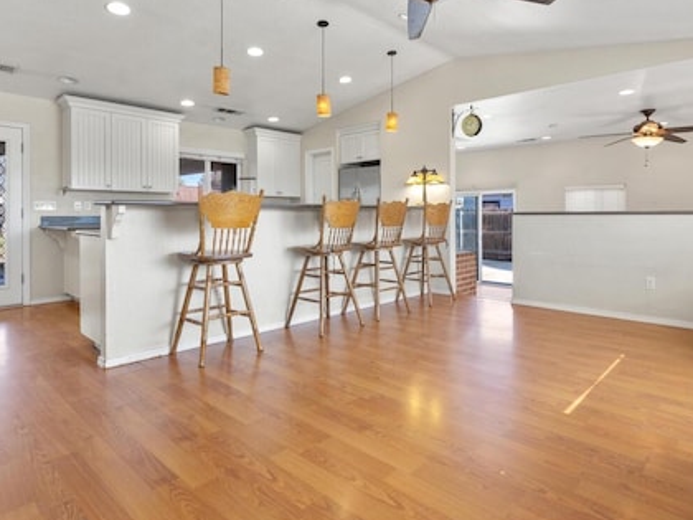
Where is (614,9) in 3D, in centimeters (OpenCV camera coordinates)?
(202, -190, 293)

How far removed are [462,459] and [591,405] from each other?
866 millimetres

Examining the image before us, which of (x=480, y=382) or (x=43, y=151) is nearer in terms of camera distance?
(x=480, y=382)

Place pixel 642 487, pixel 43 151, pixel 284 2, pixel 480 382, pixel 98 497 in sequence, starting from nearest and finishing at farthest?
pixel 642 487 → pixel 98 497 → pixel 480 382 → pixel 284 2 → pixel 43 151

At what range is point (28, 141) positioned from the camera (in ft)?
18.4

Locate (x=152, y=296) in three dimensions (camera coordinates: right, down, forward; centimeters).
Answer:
(-128, 24, 330)

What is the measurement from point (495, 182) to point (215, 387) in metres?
7.20

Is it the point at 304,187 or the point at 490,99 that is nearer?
the point at 490,99

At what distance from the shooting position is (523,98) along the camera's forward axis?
4.64 m

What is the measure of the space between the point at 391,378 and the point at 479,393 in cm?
53

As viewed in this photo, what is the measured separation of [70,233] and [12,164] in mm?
977

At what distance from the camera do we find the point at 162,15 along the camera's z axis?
13.4 feet

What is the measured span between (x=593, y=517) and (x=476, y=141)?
699cm

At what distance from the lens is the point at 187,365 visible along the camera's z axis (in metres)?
3.09

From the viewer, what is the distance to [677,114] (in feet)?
17.7

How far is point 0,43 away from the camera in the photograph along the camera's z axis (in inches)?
175

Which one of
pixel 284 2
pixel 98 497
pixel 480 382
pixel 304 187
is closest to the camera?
pixel 98 497

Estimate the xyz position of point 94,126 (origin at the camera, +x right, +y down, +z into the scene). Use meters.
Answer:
(-2.87, -1.59, 5.66)

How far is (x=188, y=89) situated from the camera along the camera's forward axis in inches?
220

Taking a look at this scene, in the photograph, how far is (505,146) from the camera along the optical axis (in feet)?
26.6

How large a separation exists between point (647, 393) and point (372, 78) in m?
4.71

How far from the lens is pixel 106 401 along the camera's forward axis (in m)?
2.56
